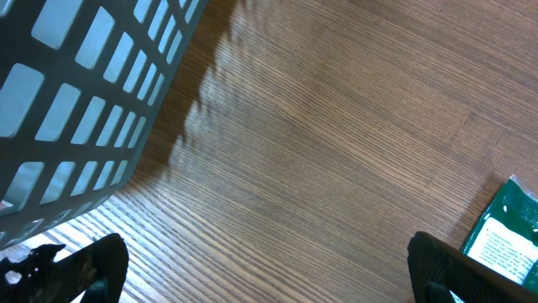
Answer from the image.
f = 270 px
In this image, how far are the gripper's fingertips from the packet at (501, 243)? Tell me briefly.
The gap is 27.9 centimeters.
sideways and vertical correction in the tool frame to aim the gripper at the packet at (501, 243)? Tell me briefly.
It's 22.1 centimeters right and 11.9 centimeters down.
